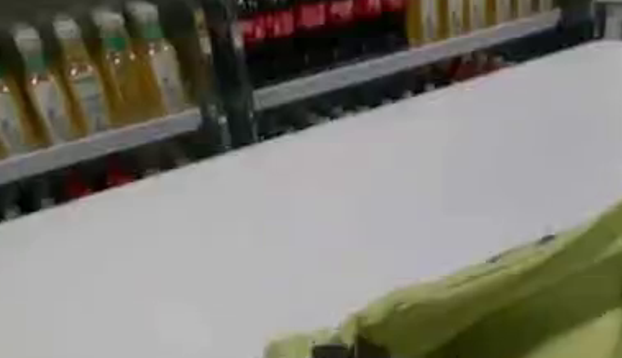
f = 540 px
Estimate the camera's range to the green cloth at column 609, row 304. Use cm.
28.7 cm.
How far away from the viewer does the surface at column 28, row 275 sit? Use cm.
42.8 cm.
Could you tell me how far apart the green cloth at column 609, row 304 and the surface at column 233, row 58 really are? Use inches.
33.0 in.
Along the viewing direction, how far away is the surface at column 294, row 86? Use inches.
45.3 in.
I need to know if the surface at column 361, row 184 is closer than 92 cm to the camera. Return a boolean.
True
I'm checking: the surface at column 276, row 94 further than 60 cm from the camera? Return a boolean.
True
